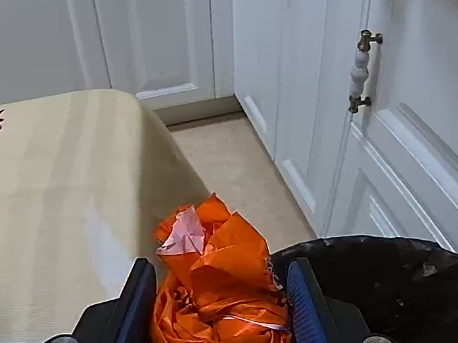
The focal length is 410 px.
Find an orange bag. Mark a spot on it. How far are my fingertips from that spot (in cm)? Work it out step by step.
Where the fingertips would meet: pixel (227, 280), depth ~ 12.9 cm
Orange bag: pixel (219, 334), depth ~ 10.0 cm
Forward = object depth - fingertip depth = 10.0 - 12.9 = -2.9 cm
Right of the fingertips ~ -0.2 cm
Down from the fingertips ~ 0.7 cm
Straight-line distance = sqrt(forward**2 + right**2 + down**2) = sqrt((-2.9)**2 + (-0.2)**2 + 0.7**2) = 3.0 cm
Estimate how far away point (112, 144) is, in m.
0.220
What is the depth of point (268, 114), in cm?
95.3
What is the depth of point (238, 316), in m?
0.103
